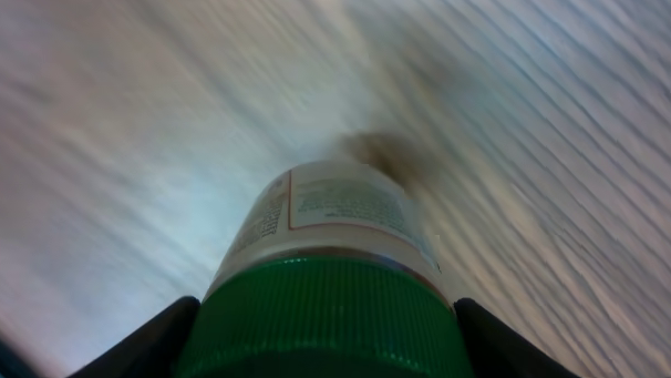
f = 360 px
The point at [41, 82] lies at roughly 8.6 in from the camera.
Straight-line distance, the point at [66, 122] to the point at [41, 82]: 1.1 in.
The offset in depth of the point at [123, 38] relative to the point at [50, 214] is -1.9 in.
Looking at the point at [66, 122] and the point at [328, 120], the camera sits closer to the point at [328, 120].
